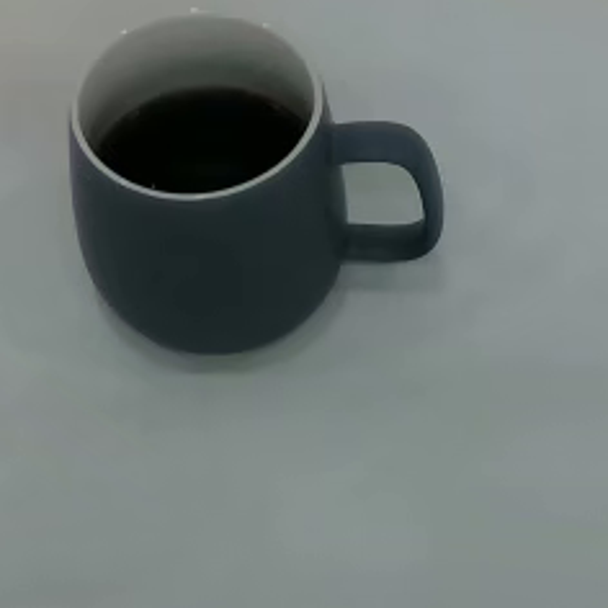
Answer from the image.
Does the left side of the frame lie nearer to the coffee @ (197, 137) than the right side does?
yes

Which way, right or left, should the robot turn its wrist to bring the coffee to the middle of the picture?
left

